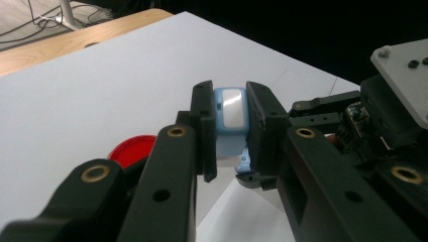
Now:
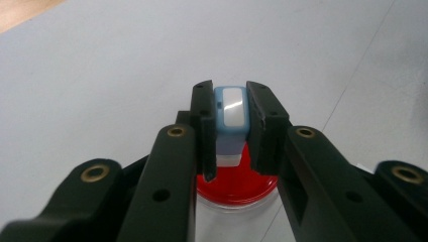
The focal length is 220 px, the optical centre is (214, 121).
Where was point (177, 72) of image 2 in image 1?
[118, 116]
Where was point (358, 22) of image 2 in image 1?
hidden
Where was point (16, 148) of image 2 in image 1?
out of view
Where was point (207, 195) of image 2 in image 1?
hidden
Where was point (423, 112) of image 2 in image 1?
hidden
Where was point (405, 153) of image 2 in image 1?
hidden
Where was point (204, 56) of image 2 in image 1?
[140, 107]
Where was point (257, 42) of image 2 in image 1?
[180, 100]
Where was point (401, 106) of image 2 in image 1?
hidden
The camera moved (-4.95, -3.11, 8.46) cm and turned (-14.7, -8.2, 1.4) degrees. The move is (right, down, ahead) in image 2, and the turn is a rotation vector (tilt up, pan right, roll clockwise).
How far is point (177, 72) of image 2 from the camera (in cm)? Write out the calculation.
In image 1: (118, 116)
Lens distortion: small
Without the rotation = (118, 116) rotated by (14.7, 8.2, -1.4) degrees = (150, 62)
Parallax in x = 150 - 177 = -27 px
Pixels from centre = 150 - 214 = -64 px
Depth = (focal length * move right - pixels from centre * move ahead) / parallax = (220 * (-4.95) - (-64) * 8.46) / (-27) = (-1089 - (-541.44)) / (-27) = -547.56 / (-27) = 20.3 cm
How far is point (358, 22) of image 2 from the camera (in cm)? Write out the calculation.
In image 1: hidden, so can't triangulate
Estimated depth ~ 24.4 cm
